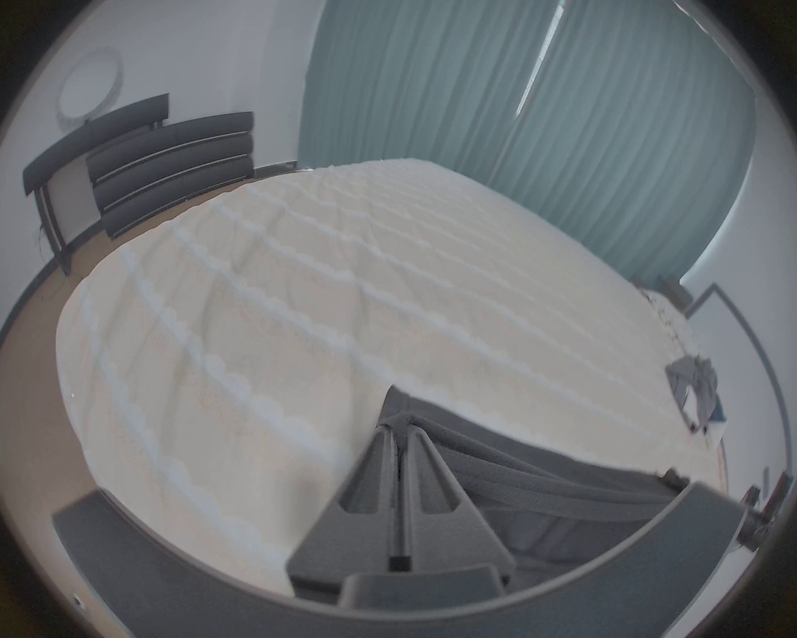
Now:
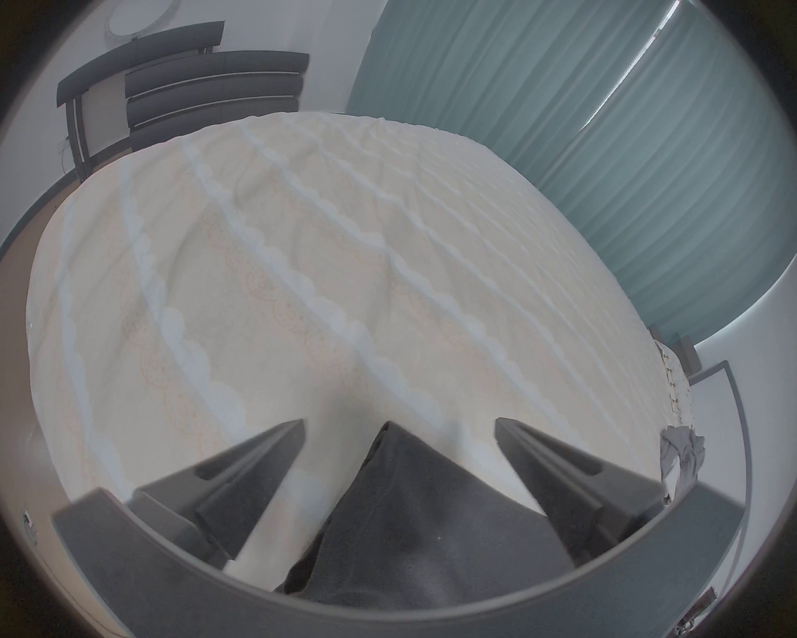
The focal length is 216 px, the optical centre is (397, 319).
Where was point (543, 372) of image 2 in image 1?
[509, 341]
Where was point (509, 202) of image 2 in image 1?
[458, 209]
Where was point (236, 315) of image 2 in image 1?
[261, 348]
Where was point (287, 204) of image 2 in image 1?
[274, 263]
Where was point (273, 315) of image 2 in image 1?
[287, 343]
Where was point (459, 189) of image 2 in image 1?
[408, 213]
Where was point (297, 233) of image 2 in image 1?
[288, 284]
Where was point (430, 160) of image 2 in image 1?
[379, 194]
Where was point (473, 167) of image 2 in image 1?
[420, 187]
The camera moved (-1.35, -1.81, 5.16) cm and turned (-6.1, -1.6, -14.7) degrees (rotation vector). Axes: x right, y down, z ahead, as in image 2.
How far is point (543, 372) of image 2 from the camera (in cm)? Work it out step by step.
In image 1: (509, 341)
Lens distortion: too large to triangulate
Depth by eye ≈ 18.5 cm
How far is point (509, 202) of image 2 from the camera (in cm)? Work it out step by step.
In image 1: (458, 209)
Lens distortion: too large to triangulate
Depth by eye ≈ 42.2 cm
